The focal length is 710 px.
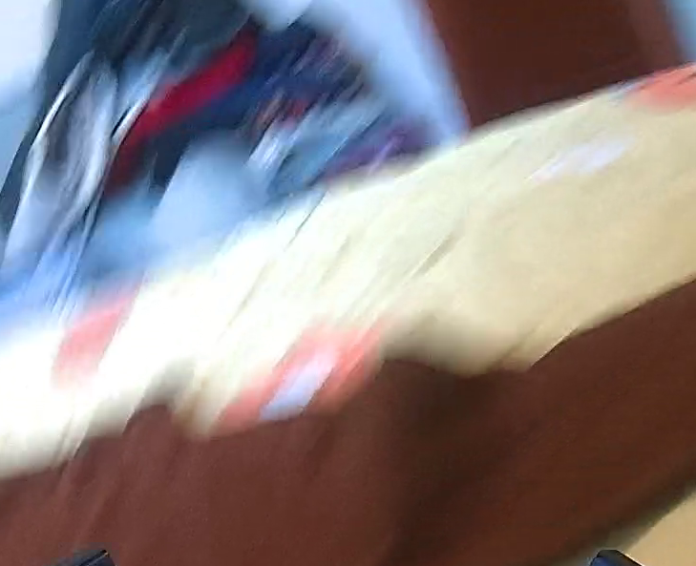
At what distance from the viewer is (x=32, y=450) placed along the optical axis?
44.9cm

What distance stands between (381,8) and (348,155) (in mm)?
614

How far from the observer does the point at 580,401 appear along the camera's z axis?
0.26m

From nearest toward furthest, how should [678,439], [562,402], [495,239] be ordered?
1. [678,439]
2. [562,402]
3. [495,239]

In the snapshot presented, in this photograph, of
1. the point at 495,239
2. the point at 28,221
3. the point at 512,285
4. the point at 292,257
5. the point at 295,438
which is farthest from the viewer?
the point at 28,221

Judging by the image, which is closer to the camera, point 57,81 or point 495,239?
point 495,239

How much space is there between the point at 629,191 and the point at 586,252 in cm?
8.1

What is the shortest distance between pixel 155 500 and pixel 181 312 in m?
0.26

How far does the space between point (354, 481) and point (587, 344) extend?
0.11 metres

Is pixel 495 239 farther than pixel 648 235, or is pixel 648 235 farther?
pixel 495 239

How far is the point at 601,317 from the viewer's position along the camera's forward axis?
1.029 ft

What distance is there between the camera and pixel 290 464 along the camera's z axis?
306 mm

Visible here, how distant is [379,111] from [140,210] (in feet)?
2.44

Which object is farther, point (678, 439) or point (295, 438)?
point (295, 438)

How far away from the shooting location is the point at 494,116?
7.753ft

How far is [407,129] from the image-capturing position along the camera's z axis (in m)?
2.17

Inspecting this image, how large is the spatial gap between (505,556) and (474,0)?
231.5cm

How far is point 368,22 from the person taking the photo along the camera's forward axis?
7.476 feet

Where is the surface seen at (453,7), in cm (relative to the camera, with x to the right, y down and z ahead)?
(34.3, -93.5, 224.7)

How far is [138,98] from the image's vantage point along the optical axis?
1874 mm

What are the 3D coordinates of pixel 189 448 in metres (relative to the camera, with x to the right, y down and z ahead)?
(-0.083, 0.085, 0.357)

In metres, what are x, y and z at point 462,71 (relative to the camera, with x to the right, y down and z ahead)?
(0.379, -0.723, 2.312)

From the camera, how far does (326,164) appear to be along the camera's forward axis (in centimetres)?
202.8
